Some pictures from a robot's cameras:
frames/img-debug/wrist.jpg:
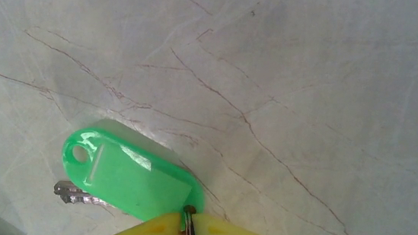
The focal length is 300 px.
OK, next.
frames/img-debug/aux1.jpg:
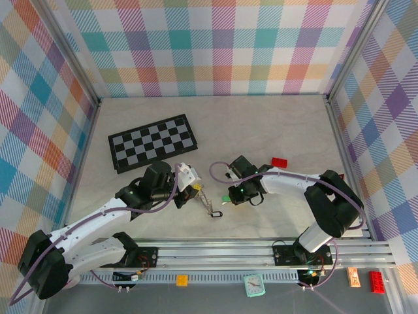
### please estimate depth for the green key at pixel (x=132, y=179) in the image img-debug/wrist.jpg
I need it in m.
The green key at pixel (x=132, y=179) in the image img-debug/wrist.jpg sits about 0.095 m away.

